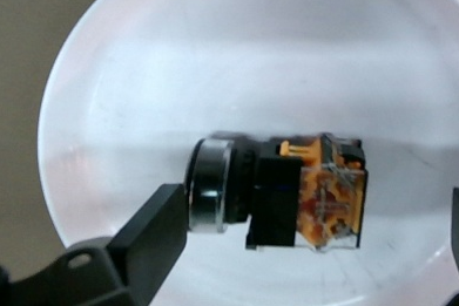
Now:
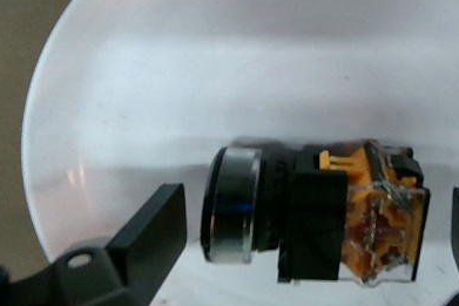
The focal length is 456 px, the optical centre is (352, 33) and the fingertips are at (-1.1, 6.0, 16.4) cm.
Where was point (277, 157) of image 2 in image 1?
[246, 147]
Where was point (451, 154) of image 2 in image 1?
[394, 144]
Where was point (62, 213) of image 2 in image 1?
[70, 197]
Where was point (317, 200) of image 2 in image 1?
[277, 180]
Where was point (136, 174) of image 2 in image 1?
[131, 163]
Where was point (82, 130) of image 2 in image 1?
[86, 127]
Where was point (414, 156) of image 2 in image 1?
[362, 146]
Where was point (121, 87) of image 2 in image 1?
[119, 90]
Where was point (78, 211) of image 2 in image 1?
[82, 195]
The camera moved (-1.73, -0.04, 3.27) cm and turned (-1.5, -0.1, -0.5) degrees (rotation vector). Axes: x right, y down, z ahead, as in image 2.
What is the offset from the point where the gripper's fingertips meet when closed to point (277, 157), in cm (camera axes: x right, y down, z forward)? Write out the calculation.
Match in image 1: (246, 147)
Lens distortion: small
Corrected for the turn = (246, 147) rotated by (1.5, 0.1, 0.5) degrees = (247, 133)
Parallax in x = 247 - 277 = -30 px
Pixels from centre = 247 - 352 = -105 px
Depth = (focal length × move right - pixels from centre × move ahead) / parallax = (456 × (-1.73) - (-105) × 3.27) / (-30) = (-788.88 - (-343.35)) / (-30) = -445.53 / (-30) = 14.9 cm
Right of the camera = (x - centre x) × depth / focal length = (277 - 352) × 14.9 / 456 = -2.5 cm
Down from the camera = (y - centre y) × depth / focal length = (157 - 33) × 14.9 / 456 = 4.1 cm
Offset = (right, down, depth) - fingertips = (-2.5, 4.1, 14.9) - (-1.1, 6.0, 16.4) = (-1.4, -1.9, -1.5) cm
Between the fingers? no
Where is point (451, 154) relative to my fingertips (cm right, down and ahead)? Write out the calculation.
Match in image 1: (394, 144)
Lens distortion: small
Corrected for the turn = (394, 144) rotated by (1.5, 0.1, 0.5) degrees = (394, 132)
Parallax in x = 394 - 451 = -57 px
Pixels from centre = 394 - 352 = 42 px
Depth = (focal length × move right - pixels from centre × move ahead) / parallax = (456 × (-1.73) - 42 × 3.27) / (-57) = (-788.88 - 137.34) / (-57) = -926.22 / (-57) = 16.2 cm
Right of the camera = (x - centre x) × depth / focal length = (451 - 352) × 16.2 / 456 = 3.5 cm
Down from the camera = (y - centre y) × depth / focal length = (154 - 33) × 16.2 / 456 = 4.3 cm
Offset = (right, down, depth) - fingertips = (3.5, 4.3, 16.2) - (-1.1, 6.0, 16.4) = (4.6, -1.7, -0.2) cm
Between the fingers? maybe
